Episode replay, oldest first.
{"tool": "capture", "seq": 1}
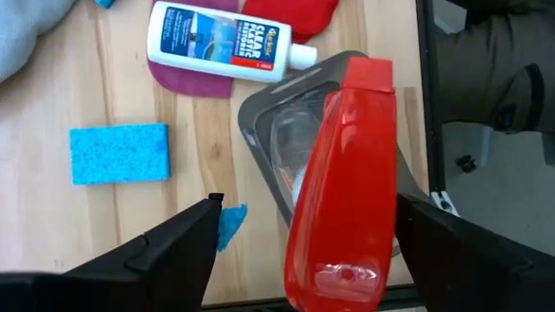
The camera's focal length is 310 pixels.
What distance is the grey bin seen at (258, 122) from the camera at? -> 35.5 centimetres.
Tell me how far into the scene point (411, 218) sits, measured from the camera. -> 9.3 centimetres.
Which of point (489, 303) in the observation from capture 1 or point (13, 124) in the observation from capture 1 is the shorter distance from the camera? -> Point (489, 303) in the observation from capture 1.
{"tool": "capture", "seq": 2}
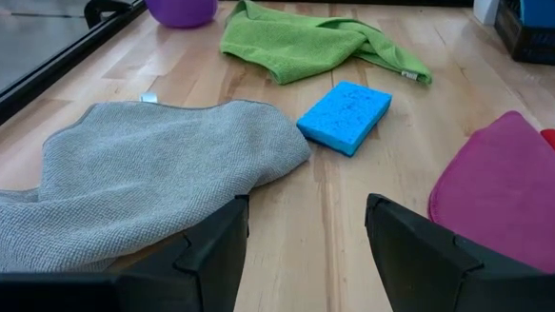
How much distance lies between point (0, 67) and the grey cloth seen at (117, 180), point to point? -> 270.3 centimetres.
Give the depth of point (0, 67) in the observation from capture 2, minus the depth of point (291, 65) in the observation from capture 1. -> 181.4 centimetres.
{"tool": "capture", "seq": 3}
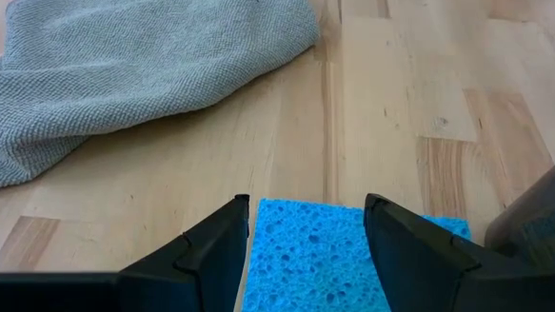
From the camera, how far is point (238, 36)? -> 20.4 centimetres.
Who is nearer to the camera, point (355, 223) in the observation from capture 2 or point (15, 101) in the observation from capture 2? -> Point (355, 223) in the observation from capture 2.
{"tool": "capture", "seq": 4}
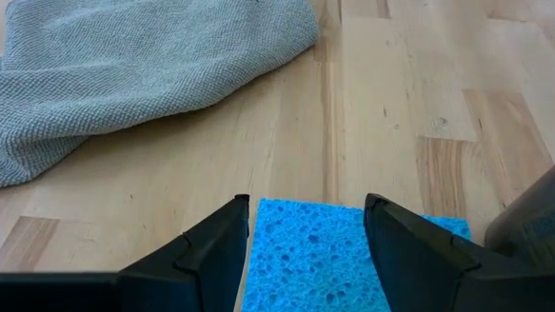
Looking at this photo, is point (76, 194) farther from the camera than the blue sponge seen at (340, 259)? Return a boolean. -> True
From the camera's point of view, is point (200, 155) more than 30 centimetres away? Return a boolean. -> False
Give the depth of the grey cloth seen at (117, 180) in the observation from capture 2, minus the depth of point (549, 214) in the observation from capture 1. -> -105.6 centimetres.
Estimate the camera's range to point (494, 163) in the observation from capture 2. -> 27.1 centimetres.
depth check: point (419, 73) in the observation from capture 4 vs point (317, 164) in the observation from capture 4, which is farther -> Point (419, 73) in the observation from capture 4.
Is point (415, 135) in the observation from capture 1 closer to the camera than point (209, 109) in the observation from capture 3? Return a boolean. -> False
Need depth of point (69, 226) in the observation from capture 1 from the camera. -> 35.8 centimetres.
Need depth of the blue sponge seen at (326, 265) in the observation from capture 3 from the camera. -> 14.0 centimetres.
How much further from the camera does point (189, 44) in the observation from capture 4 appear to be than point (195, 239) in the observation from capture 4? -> 14.3 centimetres.
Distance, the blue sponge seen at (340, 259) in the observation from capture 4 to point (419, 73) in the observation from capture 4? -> 15.9 centimetres.
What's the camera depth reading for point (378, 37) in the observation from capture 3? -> 24.9 centimetres.
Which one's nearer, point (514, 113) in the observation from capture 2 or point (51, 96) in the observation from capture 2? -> Point (514, 113) in the observation from capture 2.
